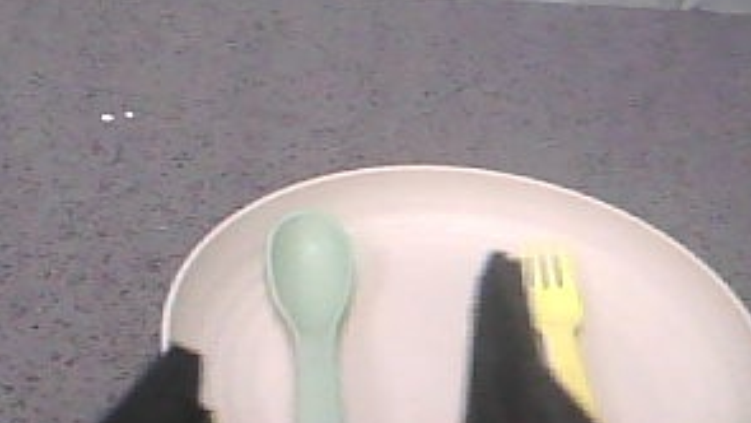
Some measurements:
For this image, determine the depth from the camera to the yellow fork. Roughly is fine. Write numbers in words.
Fifty-two centimetres

